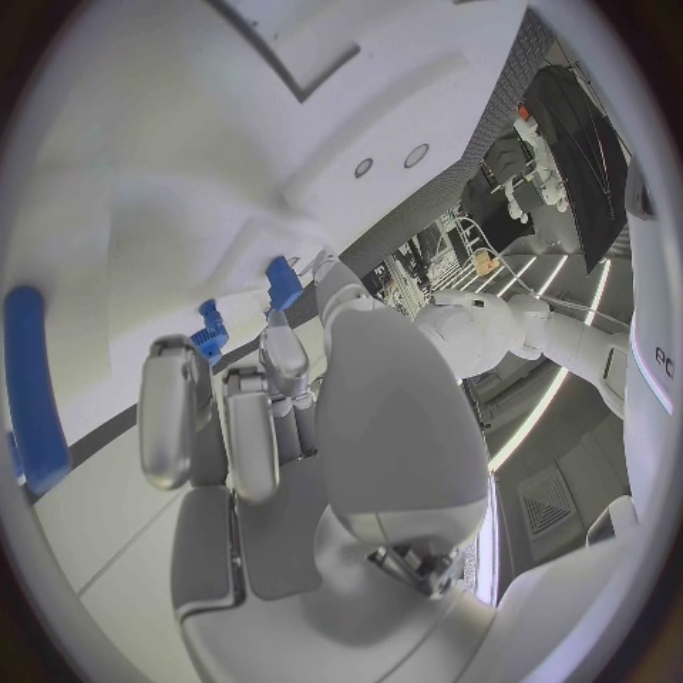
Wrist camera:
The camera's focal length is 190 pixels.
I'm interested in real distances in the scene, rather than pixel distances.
Prompt: Determine the distance from the point at <177, 261> to the point at <302, 151>. No need to be exact.
Response: 70 millimetres

Prompt: Give the depth of the point at <302, 151> relative to the camera. No need to be exact.
Response: 66 millimetres

Prompt: Measured from the camera, is the point at <278, 295> farther than the point at <303, 141>?
Response: yes

Prompt: Work out whether the point at <177, 261> or the point at <322, 209> is the more distant one.
Response: the point at <322, 209>

Prompt: If you stretched a string from the point at <279, 184> straight to the point at <303, 141>, how long would it be? No need to be exact.
Response: 21 millimetres

Prompt: Depth estimate for the point at <279, 184>, please. No need to be exact.
Response: 77 millimetres

